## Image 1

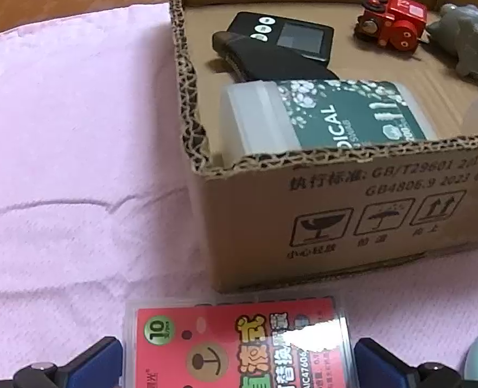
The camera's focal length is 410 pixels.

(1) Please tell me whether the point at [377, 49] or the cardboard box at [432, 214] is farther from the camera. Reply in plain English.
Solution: The point at [377, 49], it's more distant.
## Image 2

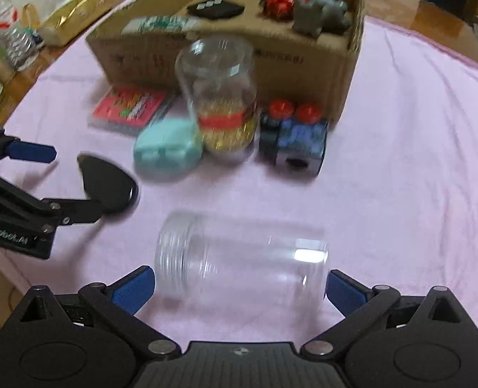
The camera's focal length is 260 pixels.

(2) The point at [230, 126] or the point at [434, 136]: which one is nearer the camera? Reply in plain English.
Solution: The point at [230, 126], it seems.
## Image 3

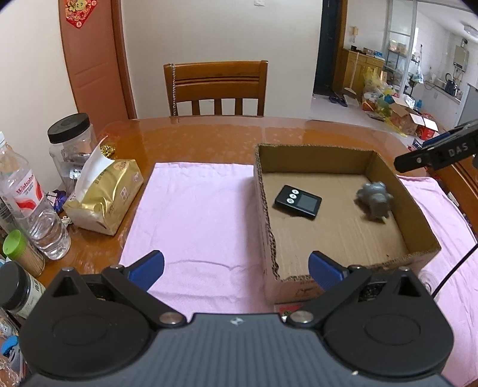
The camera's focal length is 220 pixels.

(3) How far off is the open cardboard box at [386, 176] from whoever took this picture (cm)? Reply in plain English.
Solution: Its depth is about 34.2 centimetres.
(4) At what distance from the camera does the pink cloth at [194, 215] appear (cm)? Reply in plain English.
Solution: Approximately 34.4 centimetres.
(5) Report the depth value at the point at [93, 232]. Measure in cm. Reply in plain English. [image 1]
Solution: Somewhere near 17.9 centimetres.
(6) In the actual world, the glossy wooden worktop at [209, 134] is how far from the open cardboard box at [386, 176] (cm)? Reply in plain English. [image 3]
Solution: About 40.7 centimetres apart.
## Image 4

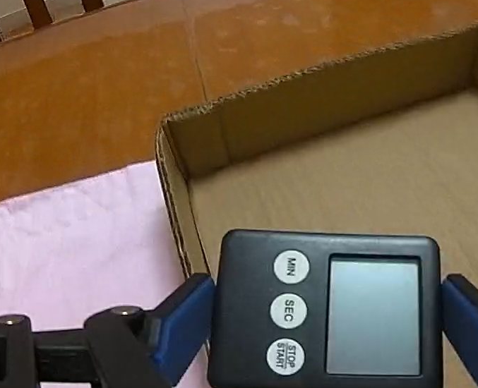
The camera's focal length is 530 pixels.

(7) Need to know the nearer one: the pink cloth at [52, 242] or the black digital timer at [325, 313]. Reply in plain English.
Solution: That's the black digital timer.
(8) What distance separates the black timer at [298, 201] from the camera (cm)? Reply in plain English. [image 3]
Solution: 33.3 centimetres from the camera.
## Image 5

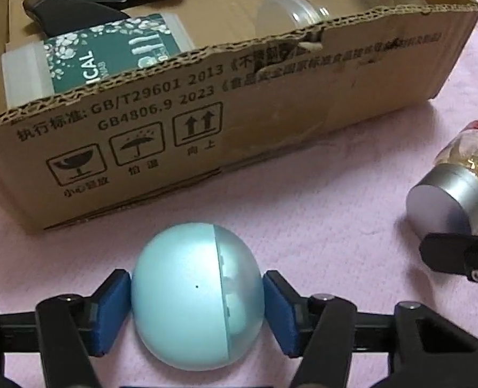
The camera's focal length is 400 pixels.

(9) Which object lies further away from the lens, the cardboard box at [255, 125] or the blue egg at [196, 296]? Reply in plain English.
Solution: The cardboard box is more distant.
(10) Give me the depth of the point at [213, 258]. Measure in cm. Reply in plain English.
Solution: The depth is 14.1 centimetres.
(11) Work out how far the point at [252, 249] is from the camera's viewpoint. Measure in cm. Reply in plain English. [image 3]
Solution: Somewhere near 30.0 centimetres.
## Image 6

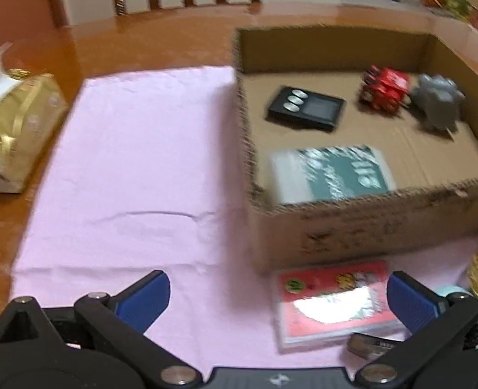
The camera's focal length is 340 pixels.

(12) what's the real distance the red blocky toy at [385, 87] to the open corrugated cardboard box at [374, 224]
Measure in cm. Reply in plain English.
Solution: ~18.4 centimetres
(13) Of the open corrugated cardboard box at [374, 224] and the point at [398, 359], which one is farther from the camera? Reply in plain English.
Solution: Farther: the open corrugated cardboard box at [374, 224]
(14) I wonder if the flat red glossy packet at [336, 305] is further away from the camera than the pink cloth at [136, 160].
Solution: no
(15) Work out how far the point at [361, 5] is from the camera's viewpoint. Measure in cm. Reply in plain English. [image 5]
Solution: Close to 17.1 centimetres.
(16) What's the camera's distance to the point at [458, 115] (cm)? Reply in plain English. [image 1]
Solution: It's 21.6 centimetres away.
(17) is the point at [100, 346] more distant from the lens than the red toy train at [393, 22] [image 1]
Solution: no
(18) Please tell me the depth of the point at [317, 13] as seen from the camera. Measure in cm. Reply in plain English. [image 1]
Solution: The camera is 29.8 centimetres from the point at [317, 13].
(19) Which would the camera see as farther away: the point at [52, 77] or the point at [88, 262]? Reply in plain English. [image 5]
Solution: I'd go with the point at [88, 262].
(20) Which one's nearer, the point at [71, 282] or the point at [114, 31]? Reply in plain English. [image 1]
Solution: The point at [71, 282] is closer to the camera.
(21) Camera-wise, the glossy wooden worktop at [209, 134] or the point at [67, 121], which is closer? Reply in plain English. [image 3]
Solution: The point at [67, 121], it seems.
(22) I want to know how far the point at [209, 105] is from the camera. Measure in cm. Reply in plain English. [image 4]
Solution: The point at [209, 105] sits about 33.1 centimetres away.
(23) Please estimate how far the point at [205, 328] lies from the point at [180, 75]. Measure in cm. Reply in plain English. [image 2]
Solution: 15.4 centimetres or so.
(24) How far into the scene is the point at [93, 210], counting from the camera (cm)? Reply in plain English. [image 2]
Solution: Estimated at 17.0 centimetres.
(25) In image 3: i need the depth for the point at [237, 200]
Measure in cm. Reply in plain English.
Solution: Approximately 36.7 centimetres.
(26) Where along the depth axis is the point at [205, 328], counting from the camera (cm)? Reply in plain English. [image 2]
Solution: 15.5 centimetres from the camera.
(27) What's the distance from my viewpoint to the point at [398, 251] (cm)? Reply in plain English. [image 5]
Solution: It's 17.8 centimetres away.
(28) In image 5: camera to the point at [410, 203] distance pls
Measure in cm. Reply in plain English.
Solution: Roughly 17.5 centimetres.
